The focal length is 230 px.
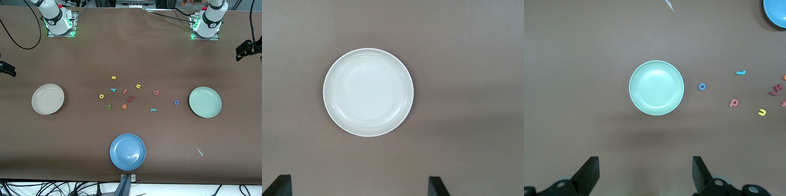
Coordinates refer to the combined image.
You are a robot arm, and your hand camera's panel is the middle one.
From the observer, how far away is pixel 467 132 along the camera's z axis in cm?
56.5

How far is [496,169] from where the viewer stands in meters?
0.591

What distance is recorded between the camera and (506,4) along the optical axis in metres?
0.511

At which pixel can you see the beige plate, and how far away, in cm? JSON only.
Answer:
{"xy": [368, 91], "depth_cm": 52.6}

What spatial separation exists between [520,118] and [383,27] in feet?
1.254

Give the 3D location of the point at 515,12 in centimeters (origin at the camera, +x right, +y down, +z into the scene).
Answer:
(26.4, -18.4, 51.6)

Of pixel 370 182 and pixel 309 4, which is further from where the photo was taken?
pixel 370 182

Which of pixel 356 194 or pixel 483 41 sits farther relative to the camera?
pixel 356 194

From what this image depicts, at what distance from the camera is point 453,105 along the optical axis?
55.0 cm

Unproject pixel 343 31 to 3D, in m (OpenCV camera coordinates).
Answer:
(-0.109, -0.144, 0.498)

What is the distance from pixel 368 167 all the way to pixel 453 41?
1.168 feet

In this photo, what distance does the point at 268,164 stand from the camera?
55.2 centimetres

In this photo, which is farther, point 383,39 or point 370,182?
point 370,182

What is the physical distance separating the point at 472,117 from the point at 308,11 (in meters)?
0.439

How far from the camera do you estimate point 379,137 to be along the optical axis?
0.555 meters

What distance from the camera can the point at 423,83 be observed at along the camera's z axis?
0.534 meters

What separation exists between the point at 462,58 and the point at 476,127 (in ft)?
0.551

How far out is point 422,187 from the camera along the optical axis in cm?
59.0
